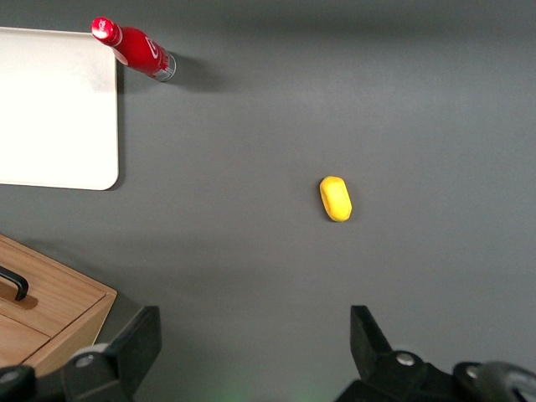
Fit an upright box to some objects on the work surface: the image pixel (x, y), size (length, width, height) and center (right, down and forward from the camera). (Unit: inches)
red bottle: [131, 47]; [1.8, 1.8, 7.2]; [-7.0, -8.3, 18.4] in
yellow soap bar: [337, 202]; [3.1, 1.7, 1.9]; [4.6, -0.2, 22.3] in

